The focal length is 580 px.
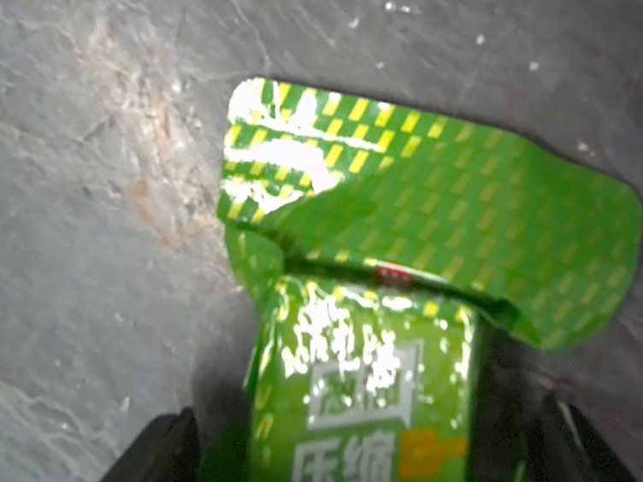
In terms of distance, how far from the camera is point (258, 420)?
0.291 ft

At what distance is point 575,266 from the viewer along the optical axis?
0.089 metres

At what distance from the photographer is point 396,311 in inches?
3.24

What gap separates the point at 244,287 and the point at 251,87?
32 millimetres

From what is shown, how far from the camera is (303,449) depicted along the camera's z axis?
0.087m

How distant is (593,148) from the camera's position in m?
0.091

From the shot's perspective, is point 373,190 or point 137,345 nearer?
point 373,190

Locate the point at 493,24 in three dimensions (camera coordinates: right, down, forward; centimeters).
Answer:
(2.8, -3.3, 8.9)

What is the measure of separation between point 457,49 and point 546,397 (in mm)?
56

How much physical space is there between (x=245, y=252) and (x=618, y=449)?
0.070m

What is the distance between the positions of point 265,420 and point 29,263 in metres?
0.055

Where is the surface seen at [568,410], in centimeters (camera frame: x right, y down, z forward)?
(4.0, 2.5, 9.5)

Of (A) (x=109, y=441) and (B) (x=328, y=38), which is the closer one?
(B) (x=328, y=38)

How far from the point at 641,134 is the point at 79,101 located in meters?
0.096

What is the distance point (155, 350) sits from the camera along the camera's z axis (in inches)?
4.36

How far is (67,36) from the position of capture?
0.101m

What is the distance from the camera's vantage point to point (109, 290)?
110mm

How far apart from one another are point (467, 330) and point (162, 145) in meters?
0.059

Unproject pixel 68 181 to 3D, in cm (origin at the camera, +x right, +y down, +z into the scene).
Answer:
(-4.5, -1.1, 10.6)

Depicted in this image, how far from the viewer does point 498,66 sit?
90 millimetres
